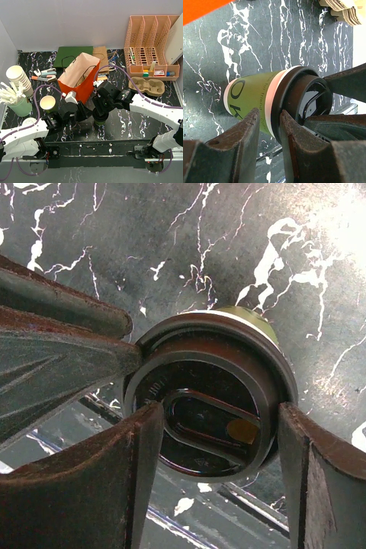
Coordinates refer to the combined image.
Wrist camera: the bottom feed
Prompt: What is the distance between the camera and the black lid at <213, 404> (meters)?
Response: 0.145 m

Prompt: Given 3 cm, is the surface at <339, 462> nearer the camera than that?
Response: nope

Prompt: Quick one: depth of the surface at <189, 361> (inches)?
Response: 5.5 in

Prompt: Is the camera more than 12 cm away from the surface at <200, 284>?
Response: yep

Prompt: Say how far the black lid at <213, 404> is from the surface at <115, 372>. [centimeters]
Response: 4.6 cm

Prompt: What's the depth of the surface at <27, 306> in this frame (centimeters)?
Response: 15.0 cm

